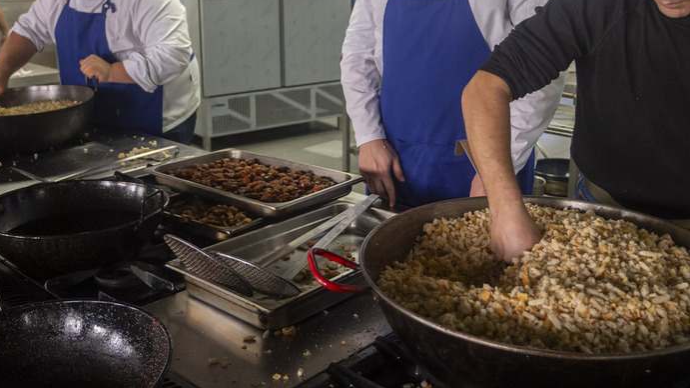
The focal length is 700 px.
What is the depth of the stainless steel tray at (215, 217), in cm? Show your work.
Edges: (169, 200), (262, 224)
Actual span ≈ 23.3 cm
Apparent span = √((262 - 169)² + (224 - 200)²) = 96 px
Distance from the camera = focal length × actual span / apparent span = 700 × 23.3 / 96 = 169.9 cm
